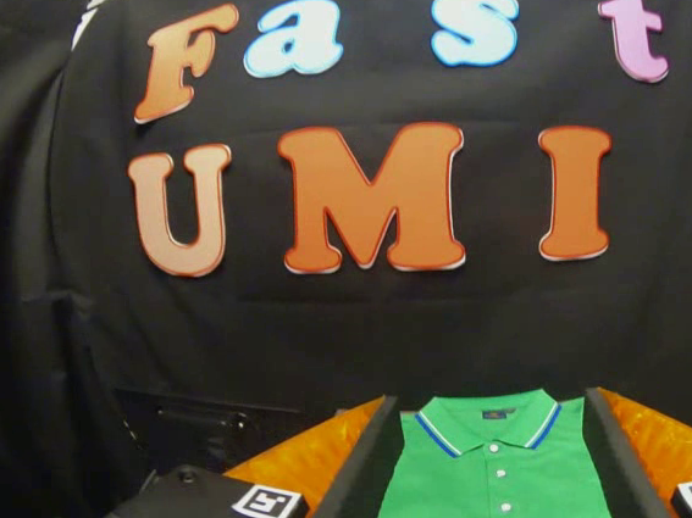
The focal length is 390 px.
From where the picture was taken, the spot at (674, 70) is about 57.1 cm away.
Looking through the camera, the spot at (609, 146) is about 64.2 cm away.
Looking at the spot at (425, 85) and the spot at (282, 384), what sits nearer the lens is the spot at (425, 85).
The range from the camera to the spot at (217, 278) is 86.0 cm.
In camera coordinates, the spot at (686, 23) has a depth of 52.8 cm.
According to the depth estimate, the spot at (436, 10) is 66.9 cm from the camera.
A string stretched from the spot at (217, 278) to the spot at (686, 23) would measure 136.6 cm.
